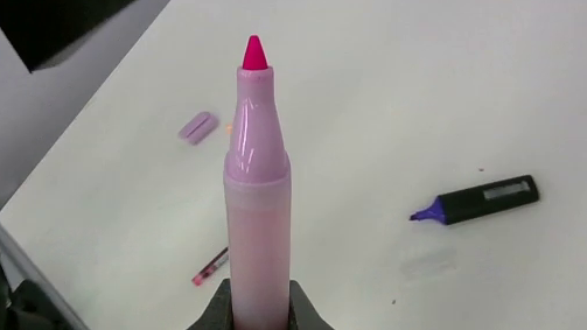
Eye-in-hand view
From this view, does the marker at pixel 481,201 appear wider than 1 cm? Write 1 for yes and 0 for no. 1
Is it left or right that the marker at pixel 481,201 needs to move in order to be horizontally centred in the image? left
If someone dragged the pink highlighter at pixel 258,163 to the marker at pixel 481,201, would that drag bring the object closer to the camera or farther from it? farther
To put the marker at pixel 481,201 where the pink highlighter at pixel 258,163 is, should it go right or left in the photo? left
